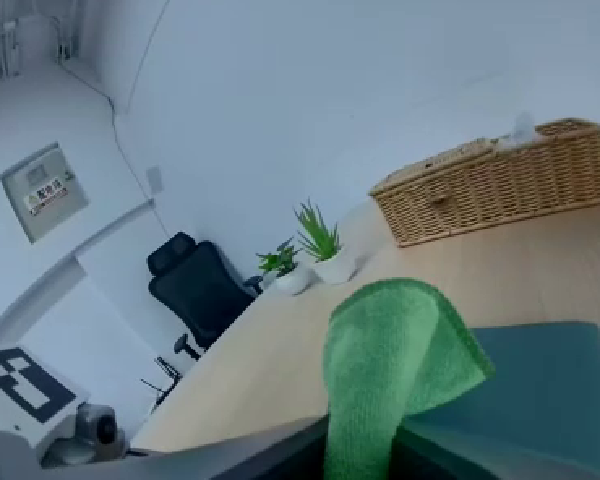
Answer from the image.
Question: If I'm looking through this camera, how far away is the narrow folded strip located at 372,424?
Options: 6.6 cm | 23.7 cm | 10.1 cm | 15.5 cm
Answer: 6.6 cm

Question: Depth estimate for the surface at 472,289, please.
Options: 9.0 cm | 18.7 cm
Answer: 18.7 cm

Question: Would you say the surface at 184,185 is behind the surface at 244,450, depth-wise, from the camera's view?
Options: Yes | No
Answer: Yes

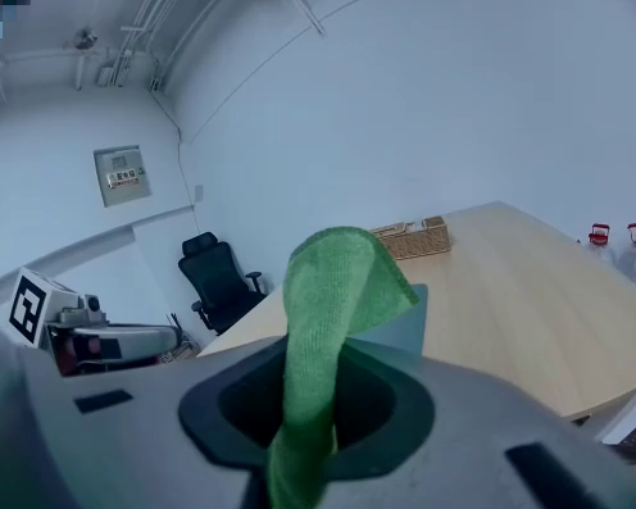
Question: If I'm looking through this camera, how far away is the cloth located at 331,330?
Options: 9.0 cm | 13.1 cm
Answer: 9.0 cm

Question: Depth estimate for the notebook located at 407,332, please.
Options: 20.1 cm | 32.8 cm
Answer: 32.8 cm

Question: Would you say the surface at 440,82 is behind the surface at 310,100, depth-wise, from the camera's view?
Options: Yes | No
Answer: No

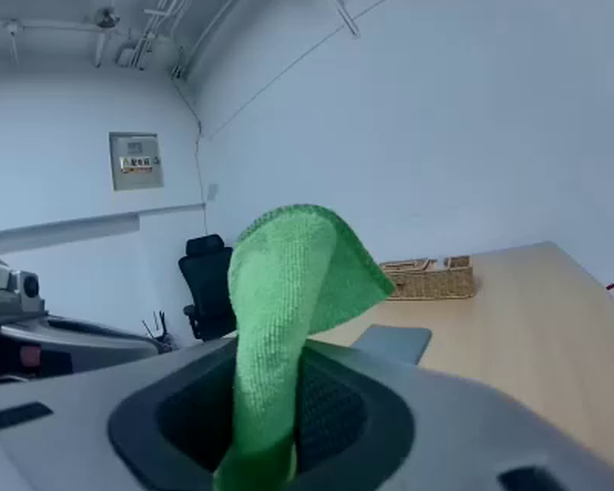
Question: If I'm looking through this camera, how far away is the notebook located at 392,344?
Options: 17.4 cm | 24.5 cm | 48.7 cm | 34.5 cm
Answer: 48.7 cm

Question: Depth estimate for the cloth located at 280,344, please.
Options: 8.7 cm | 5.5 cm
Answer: 8.7 cm

